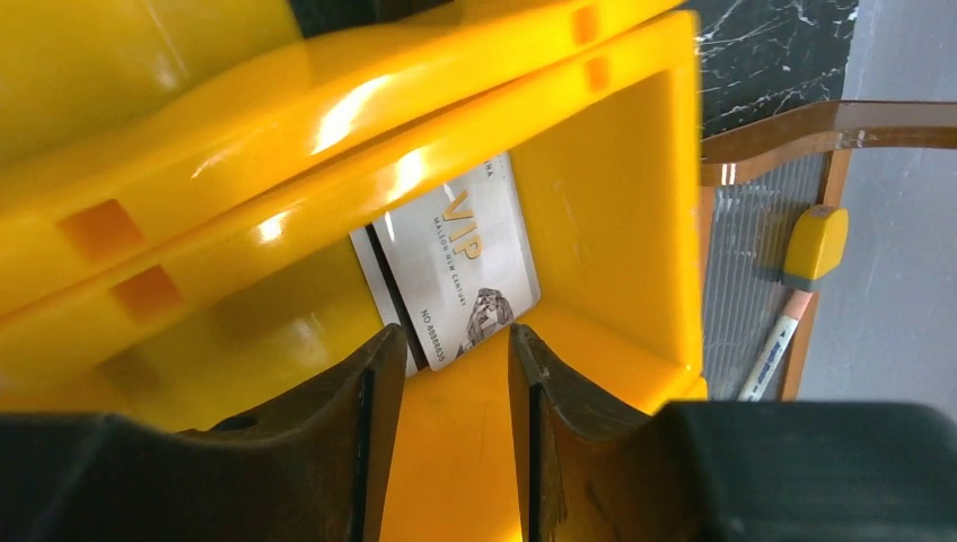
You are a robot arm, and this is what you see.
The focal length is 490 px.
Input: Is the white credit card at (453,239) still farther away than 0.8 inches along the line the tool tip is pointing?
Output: yes
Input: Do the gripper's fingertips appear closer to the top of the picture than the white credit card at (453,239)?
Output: no
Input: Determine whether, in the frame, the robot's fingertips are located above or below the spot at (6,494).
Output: above
